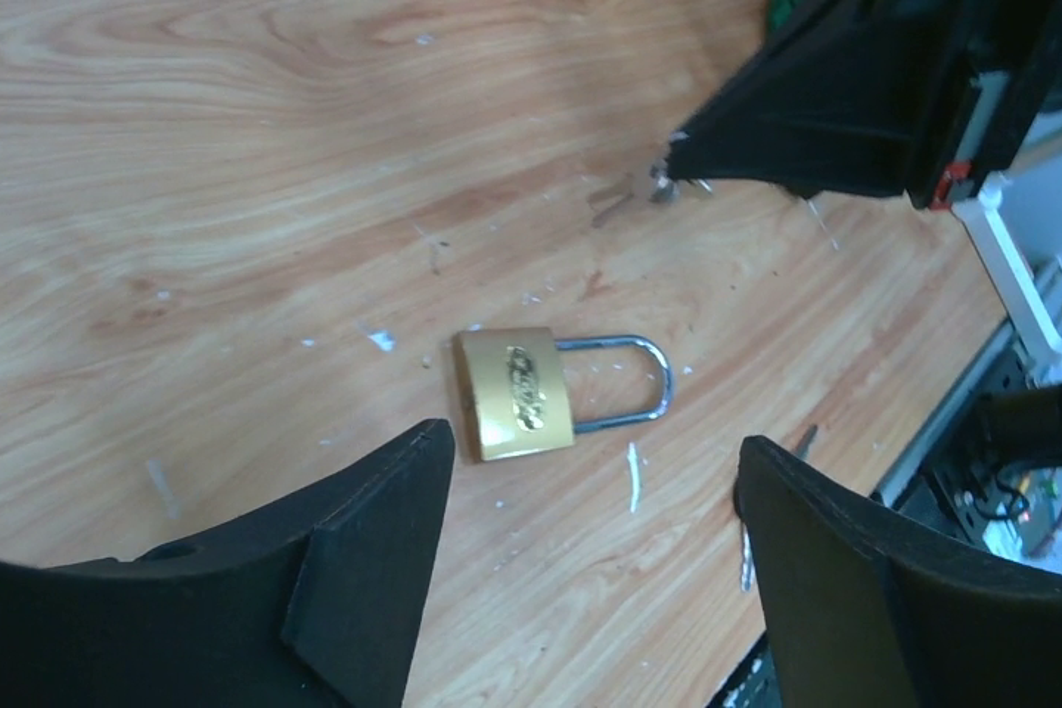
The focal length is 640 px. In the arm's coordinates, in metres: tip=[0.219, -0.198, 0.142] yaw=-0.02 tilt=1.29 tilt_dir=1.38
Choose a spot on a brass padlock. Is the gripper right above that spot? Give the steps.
Brass padlock: at (518, 390)
Going straight down, the gripper lands at: (424, 505)
Error right in the picture ≈ 0.030 m
Error up in the picture ≈ 0.051 m
Picture right, in the arm's axes = (cos(yaw), sin(yaw)) = (cos(-0.02), sin(-0.02)) = (1.000, -0.020)
Picture up, in the arm's axes = (-sin(yaw), cos(yaw)) = (0.020, 1.000)
Move = error right * picture right + error up * picture up = 0.030 * (1.000, -0.020) + 0.051 * (0.020, 1.000) = (0.031, 0.050) m
New position = tip + move = (0.219, -0.198) + (0.031, 0.050) = (0.250, -0.148) m
Distance to move = sqrt(0.031^2 + 0.050^2) = 0.059 m
Lined up (within 0.02 m)? 0.059 >= 0.02, so no
